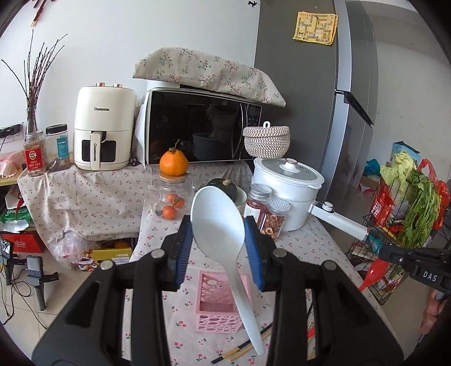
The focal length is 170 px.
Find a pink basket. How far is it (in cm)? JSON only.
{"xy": [221, 300], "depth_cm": 25.2}
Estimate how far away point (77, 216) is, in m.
0.448
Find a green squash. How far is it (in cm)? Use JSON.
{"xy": [230, 187], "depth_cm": 50.7}
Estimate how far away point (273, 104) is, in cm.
63.1
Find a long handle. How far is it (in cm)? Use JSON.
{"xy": [240, 295], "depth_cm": 9.1}
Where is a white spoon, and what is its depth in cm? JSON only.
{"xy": [216, 221], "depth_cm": 13.9}
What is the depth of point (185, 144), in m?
0.573
